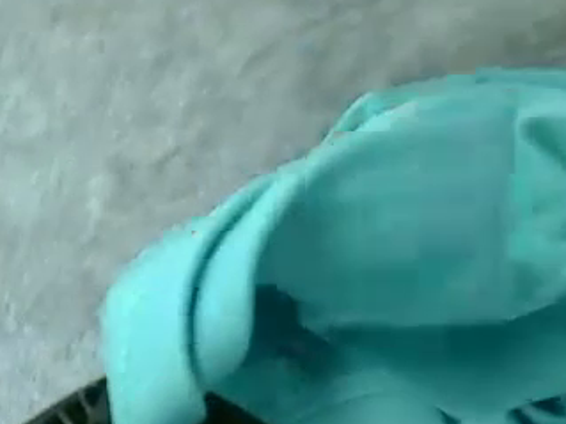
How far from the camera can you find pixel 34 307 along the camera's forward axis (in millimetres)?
269

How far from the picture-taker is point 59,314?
0.27 metres

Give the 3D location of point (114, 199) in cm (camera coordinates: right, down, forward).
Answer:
(-5.7, -0.4, 26.9)

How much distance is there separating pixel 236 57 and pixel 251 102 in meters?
0.02

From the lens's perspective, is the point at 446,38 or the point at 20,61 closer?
the point at 446,38

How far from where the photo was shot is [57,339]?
0.868ft

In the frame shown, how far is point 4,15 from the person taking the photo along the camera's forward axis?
0.29m

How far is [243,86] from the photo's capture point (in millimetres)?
267

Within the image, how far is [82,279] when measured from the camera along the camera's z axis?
26.7 cm

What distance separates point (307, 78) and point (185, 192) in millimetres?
54

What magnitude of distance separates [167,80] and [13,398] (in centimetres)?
12.1

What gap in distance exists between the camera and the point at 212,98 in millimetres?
269

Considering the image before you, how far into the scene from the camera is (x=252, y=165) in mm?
261

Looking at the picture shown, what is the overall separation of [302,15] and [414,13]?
1.38 inches

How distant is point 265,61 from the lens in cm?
26.7

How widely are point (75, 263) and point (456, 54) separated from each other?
0.14 meters

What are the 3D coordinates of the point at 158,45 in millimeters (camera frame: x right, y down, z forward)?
(-43, -58, 277)

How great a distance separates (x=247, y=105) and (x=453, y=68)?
64 mm

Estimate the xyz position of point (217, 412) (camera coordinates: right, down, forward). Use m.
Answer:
(-0.010, 0.032, 0.125)
